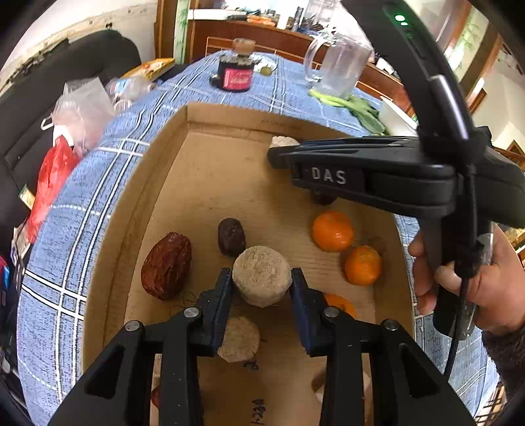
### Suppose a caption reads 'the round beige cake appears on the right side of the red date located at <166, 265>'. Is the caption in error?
no

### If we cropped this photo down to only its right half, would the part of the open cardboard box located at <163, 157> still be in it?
no

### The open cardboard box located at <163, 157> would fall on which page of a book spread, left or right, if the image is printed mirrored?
right

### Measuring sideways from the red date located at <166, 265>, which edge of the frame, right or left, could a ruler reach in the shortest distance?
left

